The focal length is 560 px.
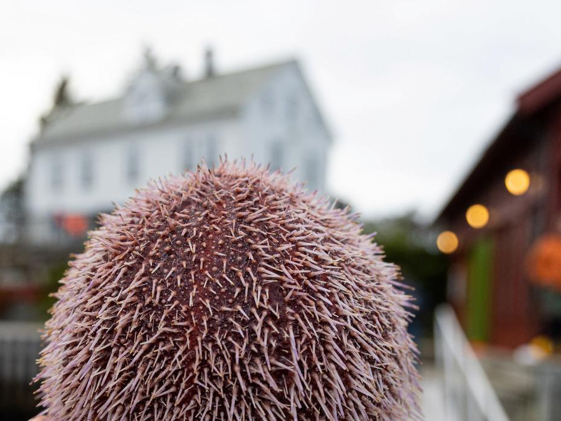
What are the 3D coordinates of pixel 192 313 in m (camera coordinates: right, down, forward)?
(-0.10, 0.11, 0.62)

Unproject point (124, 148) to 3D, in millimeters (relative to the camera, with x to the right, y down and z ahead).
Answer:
(-985, -391, 3472)

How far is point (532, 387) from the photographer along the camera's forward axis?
428 centimetres

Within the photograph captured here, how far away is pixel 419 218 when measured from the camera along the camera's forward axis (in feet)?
47.5

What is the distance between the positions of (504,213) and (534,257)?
342cm

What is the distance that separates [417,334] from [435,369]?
637 millimetres

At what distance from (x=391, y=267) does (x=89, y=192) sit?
3284 mm

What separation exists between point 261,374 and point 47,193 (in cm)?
416

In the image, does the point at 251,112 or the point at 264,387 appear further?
the point at 251,112

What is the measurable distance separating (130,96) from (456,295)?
10.7 metres

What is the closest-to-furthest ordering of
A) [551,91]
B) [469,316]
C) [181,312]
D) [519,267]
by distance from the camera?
[181,312], [551,91], [519,267], [469,316]

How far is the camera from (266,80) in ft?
9.62

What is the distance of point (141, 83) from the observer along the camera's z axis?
3606 mm

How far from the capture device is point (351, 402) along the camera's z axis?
682 mm

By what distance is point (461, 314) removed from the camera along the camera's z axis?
1239 centimetres

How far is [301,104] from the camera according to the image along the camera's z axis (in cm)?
285

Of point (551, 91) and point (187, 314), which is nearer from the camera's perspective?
point (187, 314)

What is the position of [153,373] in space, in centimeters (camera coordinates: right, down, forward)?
(-14, 18, 62)

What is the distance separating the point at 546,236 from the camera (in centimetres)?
543

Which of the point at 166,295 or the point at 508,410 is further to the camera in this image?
the point at 508,410

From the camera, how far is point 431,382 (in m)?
6.17

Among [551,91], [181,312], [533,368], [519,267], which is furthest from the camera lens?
[519,267]

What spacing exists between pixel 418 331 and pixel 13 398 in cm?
547
